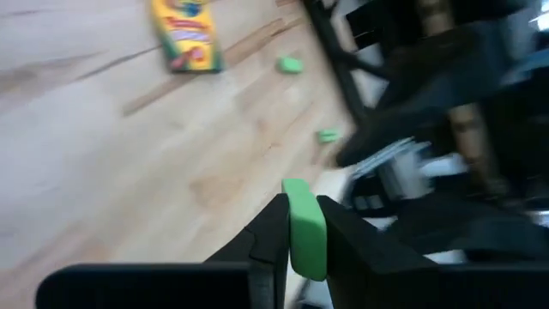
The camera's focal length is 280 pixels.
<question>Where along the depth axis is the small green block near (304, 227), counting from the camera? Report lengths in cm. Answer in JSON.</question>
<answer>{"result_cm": 8.6}</answer>
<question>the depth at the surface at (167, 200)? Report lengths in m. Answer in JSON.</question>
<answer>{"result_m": 0.270}</answer>
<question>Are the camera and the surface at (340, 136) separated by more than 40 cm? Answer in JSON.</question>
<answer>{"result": true}</answer>
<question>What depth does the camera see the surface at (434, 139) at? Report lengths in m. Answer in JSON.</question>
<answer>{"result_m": 0.170}</answer>
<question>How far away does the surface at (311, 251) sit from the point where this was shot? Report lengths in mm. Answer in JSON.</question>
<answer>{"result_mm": 85}</answer>
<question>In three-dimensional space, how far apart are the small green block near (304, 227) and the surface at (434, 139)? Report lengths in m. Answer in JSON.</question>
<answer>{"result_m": 0.126}</answer>
